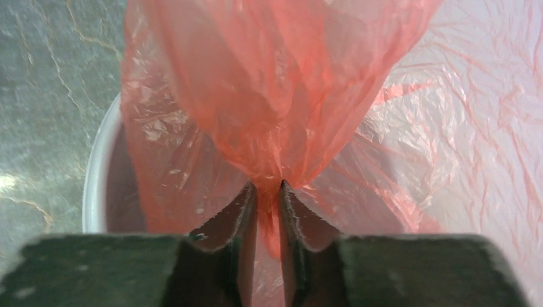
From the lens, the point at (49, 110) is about 35.0 centimeters away.
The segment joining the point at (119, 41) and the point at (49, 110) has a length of 14.8 centimeters.
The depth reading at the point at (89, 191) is 12.4 centimeters.
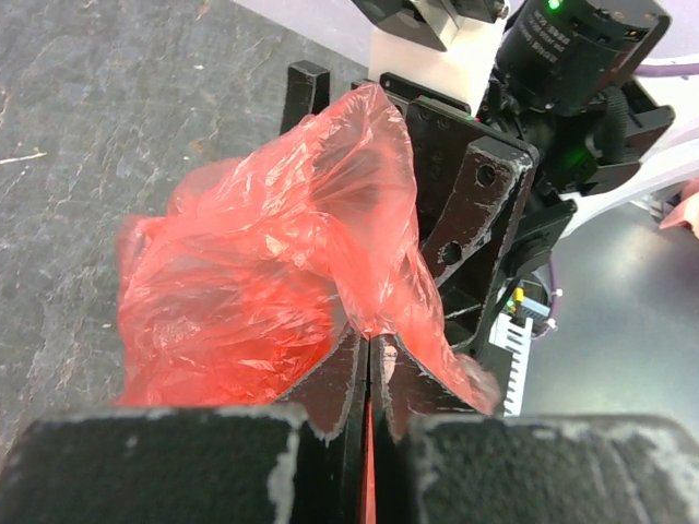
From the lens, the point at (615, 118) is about 26.3 centimeters away.
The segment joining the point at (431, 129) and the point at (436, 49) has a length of 3.2 centimeters.
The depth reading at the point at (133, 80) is 52.5 centimeters.
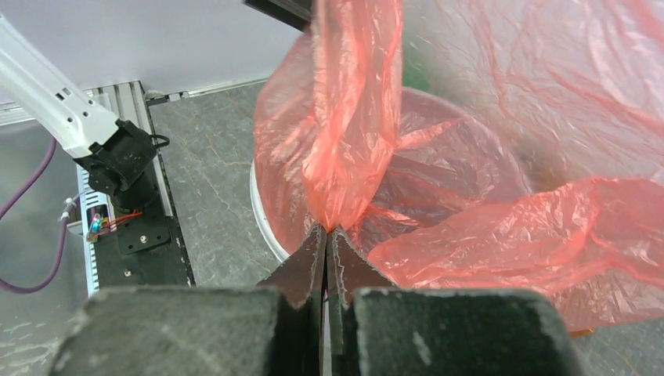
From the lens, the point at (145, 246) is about 50.1 centimeters away.
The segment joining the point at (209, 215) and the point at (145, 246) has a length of 10.2 centimeters.
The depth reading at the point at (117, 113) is 65.5 centimeters.
